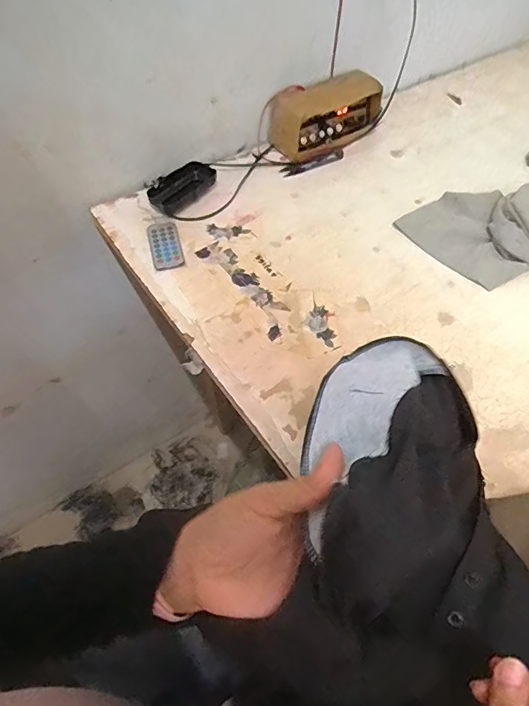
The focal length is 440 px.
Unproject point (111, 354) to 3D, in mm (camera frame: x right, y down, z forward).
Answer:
(-312, 4, 926)

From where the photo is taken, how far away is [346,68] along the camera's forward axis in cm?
74.7

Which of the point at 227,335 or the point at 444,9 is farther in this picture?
the point at 444,9

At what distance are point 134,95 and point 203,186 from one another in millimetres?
143

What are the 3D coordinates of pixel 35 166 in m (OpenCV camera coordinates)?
(-0.305, -0.248, 0.618)

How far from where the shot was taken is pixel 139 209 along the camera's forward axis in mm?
663

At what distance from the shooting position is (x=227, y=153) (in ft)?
2.452

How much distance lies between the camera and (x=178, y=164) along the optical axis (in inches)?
28.29

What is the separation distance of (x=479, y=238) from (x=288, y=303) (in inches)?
11.33

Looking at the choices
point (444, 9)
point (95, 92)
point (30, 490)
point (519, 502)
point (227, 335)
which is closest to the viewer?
point (519, 502)

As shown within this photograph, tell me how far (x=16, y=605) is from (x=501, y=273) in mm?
634

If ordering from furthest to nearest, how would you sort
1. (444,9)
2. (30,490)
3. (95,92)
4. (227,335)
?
(30,490)
(444,9)
(95,92)
(227,335)

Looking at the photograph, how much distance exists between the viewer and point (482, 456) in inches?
17.59

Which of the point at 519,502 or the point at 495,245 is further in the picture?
the point at 495,245

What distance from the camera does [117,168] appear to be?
0.685m

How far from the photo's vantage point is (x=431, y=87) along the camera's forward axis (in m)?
0.860

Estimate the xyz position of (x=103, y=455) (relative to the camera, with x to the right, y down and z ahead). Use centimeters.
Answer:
(-41.5, 26.7, 116.6)

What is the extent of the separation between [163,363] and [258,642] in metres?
0.673

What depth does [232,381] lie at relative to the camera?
0.507 m

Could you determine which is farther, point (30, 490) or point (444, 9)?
point (30, 490)

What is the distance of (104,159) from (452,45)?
2.352ft

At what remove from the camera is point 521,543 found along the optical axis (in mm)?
370

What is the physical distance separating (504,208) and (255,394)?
17.63 inches
